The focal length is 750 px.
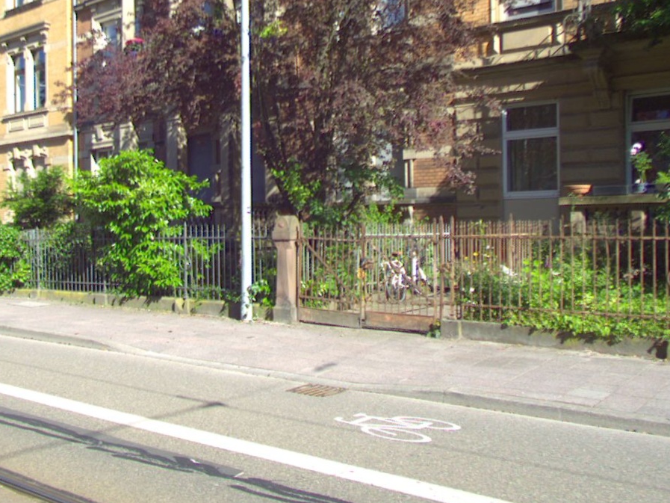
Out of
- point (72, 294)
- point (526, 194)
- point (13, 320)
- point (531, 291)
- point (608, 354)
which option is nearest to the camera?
point (608, 354)

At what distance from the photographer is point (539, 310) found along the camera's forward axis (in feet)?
31.8

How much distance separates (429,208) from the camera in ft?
54.3

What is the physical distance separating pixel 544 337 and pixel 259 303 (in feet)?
13.5

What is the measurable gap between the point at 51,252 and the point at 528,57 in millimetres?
10272

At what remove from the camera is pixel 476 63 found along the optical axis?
51.5 ft

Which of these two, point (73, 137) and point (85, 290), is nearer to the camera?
point (85, 290)

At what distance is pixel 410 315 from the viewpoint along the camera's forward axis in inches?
401

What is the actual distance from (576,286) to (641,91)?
6.52 m

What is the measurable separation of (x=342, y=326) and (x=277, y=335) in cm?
101

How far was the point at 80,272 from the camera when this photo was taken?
617 inches

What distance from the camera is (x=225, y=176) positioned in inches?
663

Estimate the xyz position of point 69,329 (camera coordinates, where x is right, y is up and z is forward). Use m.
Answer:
(-3.86, -1.12, 10.45)

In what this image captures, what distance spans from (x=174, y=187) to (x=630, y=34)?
26.3 feet

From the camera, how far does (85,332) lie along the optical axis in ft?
33.5

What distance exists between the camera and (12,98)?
24.6m

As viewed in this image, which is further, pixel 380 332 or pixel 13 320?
pixel 13 320

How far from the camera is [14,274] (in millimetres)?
14595

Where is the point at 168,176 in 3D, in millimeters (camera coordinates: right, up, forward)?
(-3048, 1322, 13314)

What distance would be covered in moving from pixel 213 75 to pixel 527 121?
21.0 ft

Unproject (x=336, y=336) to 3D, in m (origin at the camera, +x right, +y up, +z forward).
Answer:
(-0.01, -1.07, 9.95)

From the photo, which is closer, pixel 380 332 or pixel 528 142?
pixel 380 332

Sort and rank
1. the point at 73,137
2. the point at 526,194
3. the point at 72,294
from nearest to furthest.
the point at 72,294 < the point at 526,194 < the point at 73,137
